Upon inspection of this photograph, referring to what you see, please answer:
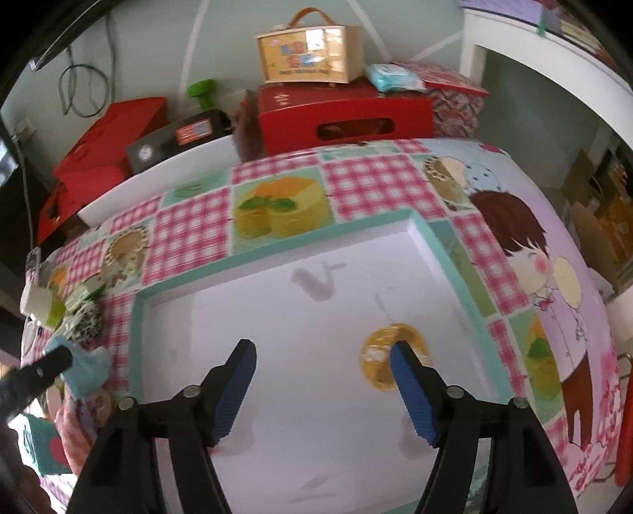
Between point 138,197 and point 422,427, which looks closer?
point 422,427

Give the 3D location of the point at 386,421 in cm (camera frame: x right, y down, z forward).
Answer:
(4.9, 10.7, 15.5)

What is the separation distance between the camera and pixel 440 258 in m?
0.196

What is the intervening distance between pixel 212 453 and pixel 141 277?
0.224m

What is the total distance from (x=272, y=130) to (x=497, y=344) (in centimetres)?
44.3

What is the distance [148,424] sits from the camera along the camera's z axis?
0.181 feet

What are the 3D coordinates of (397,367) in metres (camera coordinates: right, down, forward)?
(0.034, 0.039, 0.099)

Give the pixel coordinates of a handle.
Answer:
(326, 17)

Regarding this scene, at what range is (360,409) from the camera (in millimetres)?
162

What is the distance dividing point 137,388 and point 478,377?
0.300m

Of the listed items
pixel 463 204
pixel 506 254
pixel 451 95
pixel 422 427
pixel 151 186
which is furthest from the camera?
pixel 451 95

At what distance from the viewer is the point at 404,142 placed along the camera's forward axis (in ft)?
1.072

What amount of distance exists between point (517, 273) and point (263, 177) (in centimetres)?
33.5

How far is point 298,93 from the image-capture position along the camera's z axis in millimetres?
381

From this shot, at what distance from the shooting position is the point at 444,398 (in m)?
0.068

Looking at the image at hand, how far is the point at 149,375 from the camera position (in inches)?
7.10

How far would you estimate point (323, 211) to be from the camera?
263mm

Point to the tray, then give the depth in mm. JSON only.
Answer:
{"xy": [277, 316], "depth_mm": 206}
